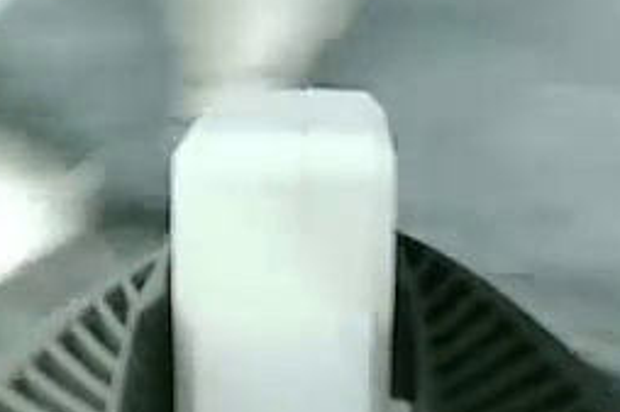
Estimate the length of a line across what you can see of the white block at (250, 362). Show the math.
True size ≈ 2.2 cm
Edge pixels: (176, 362), (389, 362)
Size in the image = 389 − 176 = 213 px
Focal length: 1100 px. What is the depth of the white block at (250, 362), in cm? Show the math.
Distance = focal length × true size ÷ size in the image = 1100 × 2.2 ÷ 213 = 11.4 cm
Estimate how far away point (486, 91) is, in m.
0.18
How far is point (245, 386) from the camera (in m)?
0.11
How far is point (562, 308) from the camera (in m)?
0.19
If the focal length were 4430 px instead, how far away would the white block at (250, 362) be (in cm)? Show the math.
Distance = focal length × true size ÷ size in the image = 4430 × 2.2 ÷ 213 = 45.8 cm
